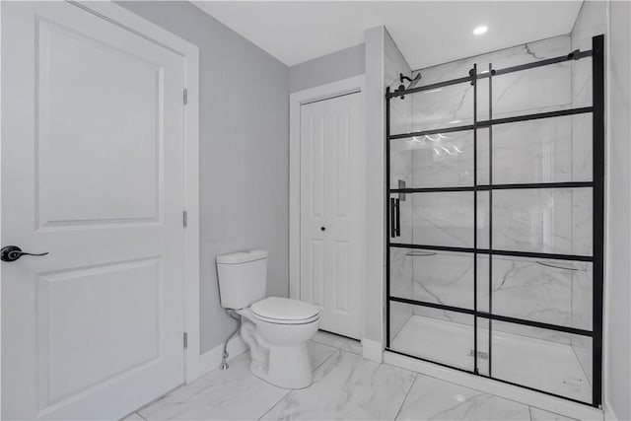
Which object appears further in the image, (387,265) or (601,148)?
(387,265)

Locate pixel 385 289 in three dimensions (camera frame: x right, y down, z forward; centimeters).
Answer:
(50, 56, 218)

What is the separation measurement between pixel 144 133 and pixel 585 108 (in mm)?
2314

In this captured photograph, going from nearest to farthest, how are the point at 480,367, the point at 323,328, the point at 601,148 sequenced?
the point at 601,148, the point at 480,367, the point at 323,328

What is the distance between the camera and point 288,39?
7.57 feet

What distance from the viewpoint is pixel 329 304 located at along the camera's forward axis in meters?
2.58

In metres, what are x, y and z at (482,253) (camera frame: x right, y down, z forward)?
(1.01, 0.26, 1.84)

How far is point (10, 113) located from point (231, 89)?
1.22 m

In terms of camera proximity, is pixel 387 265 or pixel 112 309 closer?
pixel 112 309

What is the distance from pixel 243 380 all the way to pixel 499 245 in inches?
76.2

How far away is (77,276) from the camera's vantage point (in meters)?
1.40

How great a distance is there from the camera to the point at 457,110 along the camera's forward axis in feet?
8.05

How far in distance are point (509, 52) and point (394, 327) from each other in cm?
234

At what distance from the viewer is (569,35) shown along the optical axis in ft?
7.22

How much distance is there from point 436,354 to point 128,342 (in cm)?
189

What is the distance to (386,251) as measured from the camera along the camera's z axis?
7.15 feet

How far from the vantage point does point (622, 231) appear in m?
1.33

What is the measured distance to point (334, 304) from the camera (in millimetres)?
2555

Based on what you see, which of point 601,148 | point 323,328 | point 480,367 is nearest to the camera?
point 601,148

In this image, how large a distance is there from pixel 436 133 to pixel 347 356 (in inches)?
66.3

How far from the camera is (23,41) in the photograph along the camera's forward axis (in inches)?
48.4

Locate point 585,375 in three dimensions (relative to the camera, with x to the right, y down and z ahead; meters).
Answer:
(1.55, 0.95, 1.75)
